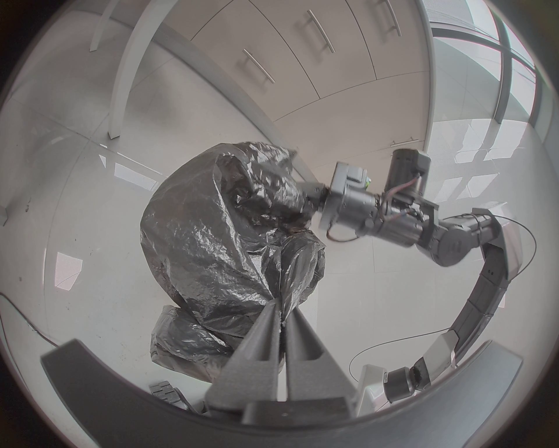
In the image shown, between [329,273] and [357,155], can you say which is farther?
[329,273]

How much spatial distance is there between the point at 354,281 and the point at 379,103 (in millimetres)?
971

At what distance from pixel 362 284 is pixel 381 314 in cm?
23.2

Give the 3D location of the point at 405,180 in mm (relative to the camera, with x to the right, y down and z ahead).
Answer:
(160, -56, 152)

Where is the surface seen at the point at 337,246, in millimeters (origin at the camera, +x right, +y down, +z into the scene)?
(422, 157, 1039)

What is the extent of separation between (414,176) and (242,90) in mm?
631

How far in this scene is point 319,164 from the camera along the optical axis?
2.674 ft

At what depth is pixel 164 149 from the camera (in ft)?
1.036

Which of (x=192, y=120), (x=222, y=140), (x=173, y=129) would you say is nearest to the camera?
(x=173, y=129)

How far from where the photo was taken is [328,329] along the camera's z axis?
87.3 centimetres

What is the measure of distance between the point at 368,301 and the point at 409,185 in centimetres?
93.6

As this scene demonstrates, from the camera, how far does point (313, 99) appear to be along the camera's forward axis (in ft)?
1.511

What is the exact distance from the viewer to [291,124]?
584 mm

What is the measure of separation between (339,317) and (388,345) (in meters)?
0.371

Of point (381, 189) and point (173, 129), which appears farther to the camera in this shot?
point (381, 189)

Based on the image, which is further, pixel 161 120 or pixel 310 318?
pixel 310 318

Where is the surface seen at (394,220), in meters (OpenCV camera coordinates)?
(0.140, -0.005, 0.157)

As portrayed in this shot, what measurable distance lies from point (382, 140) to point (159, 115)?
88.5 centimetres

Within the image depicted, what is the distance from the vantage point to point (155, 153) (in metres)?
0.295

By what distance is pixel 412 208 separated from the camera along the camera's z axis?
15.5 centimetres

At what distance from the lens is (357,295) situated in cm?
85.3

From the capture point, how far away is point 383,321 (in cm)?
70.6

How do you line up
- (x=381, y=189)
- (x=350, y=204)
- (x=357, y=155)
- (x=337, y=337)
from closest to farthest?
1. (x=350, y=204)
2. (x=357, y=155)
3. (x=337, y=337)
4. (x=381, y=189)
